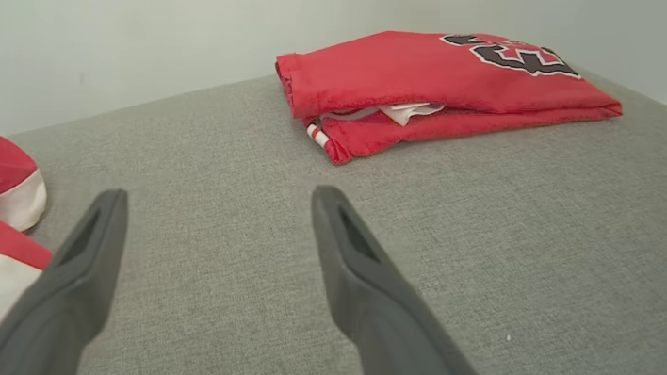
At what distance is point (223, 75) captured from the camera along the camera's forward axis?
2.046ft

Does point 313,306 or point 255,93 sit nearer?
point 313,306

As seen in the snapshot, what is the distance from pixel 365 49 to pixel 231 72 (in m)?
0.28

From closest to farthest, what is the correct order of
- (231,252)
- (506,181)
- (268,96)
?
(231,252), (506,181), (268,96)

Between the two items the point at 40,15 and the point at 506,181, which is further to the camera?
the point at 40,15

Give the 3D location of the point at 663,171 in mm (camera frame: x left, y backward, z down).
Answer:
(-183, -296, -9)

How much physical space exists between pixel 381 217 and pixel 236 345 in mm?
108

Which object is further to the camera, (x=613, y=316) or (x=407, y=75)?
(x=407, y=75)

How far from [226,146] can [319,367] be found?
19.2 centimetres

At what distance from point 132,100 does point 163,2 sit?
138mm

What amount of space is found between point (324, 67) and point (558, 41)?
1.715ft

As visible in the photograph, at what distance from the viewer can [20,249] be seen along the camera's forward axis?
0.20m

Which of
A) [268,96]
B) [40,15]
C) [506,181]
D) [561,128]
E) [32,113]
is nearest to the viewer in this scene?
[506,181]

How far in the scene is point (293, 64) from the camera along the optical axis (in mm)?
403

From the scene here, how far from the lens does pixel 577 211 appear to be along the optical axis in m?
0.27

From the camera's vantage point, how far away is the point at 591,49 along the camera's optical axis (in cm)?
77.2

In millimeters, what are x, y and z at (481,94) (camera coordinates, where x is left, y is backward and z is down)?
(-96, -333, -62)

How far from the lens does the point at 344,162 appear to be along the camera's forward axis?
0.30 meters

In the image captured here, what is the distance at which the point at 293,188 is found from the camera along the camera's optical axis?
28.7 centimetres

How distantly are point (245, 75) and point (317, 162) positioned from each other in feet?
1.20

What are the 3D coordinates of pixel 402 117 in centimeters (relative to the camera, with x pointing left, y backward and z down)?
(-4.4, -32.0, -4.7)

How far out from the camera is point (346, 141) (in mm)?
309

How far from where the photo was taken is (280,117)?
37.4cm
